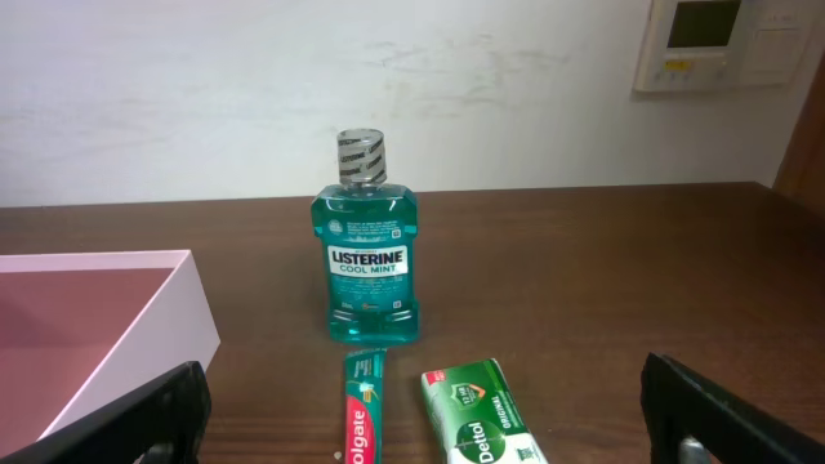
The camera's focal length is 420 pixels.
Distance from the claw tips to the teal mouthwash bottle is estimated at 211 mm.
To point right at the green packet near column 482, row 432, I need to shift 44 mm right and 143 mm down.
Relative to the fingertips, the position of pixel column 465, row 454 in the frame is lower.
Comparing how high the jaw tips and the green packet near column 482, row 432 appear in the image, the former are higher.
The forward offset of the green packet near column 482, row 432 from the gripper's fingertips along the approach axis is 105 mm.
